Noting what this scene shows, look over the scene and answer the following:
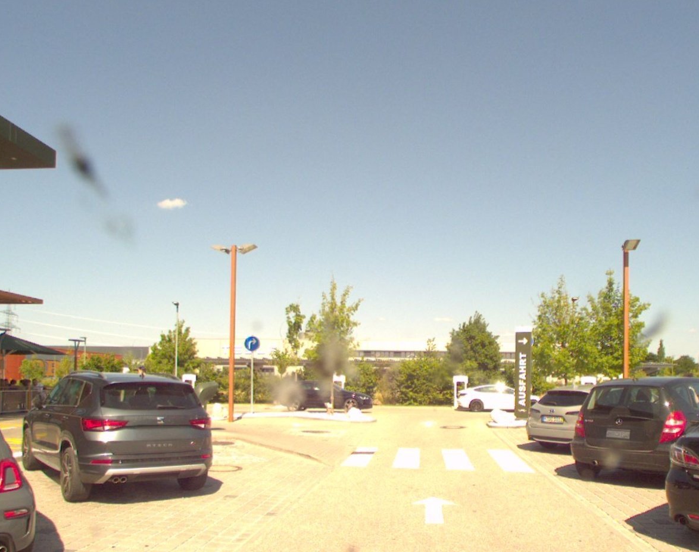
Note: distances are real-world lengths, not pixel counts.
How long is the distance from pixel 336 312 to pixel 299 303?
43.7 ft

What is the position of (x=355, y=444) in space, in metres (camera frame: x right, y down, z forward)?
(0.15, 4.08, 13.72)

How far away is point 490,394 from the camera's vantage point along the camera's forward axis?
29335 mm

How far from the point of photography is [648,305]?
1987 centimetres

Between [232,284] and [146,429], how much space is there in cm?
1278

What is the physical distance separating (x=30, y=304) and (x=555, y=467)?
1830cm

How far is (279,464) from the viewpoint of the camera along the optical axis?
1039 centimetres

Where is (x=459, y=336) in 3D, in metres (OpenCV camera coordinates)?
(7.24, 3.93, 37.68)

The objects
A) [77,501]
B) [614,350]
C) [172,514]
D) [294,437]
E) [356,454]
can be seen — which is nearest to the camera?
[172,514]

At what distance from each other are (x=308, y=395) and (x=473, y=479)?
17454 millimetres

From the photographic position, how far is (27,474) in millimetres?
4401

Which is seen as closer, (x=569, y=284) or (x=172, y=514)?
(x=172, y=514)

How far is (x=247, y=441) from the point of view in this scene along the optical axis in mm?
13501

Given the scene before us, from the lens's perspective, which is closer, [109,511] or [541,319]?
[109,511]

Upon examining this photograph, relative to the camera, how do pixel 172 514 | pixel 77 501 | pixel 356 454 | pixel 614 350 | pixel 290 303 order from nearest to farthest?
1. pixel 172 514
2. pixel 77 501
3. pixel 356 454
4. pixel 614 350
5. pixel 290 303

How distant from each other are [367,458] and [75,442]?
621 centimetres

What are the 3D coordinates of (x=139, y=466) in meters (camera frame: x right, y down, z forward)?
(-2.57, 2.28, 6.78)

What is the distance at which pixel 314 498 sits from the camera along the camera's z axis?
7.35m

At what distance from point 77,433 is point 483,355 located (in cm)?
3212

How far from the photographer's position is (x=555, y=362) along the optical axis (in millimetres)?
19320

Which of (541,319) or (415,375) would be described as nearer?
(541,319)

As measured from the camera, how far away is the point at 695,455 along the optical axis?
499 centimetres

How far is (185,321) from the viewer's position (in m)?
42.3
